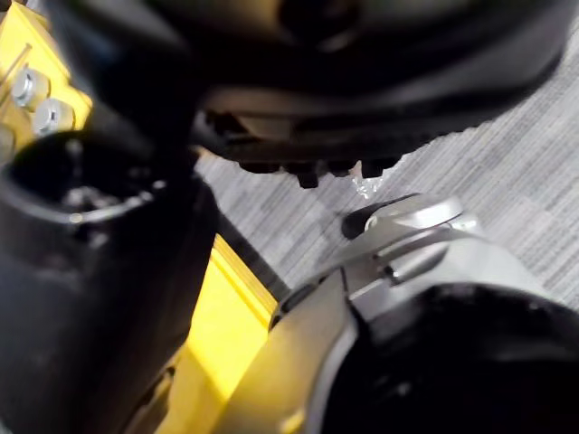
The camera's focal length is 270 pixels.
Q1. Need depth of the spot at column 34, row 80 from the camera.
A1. Somewhere near 55.8 centimeters.

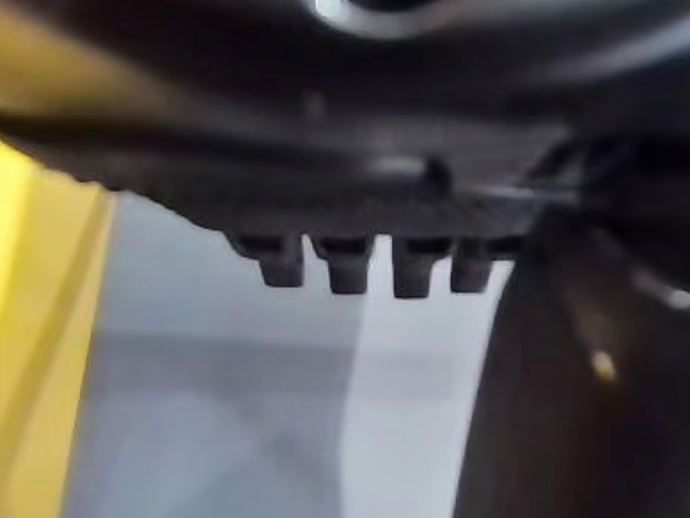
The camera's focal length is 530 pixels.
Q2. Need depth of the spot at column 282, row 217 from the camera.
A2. Somewhere near 7.0 centimeters.

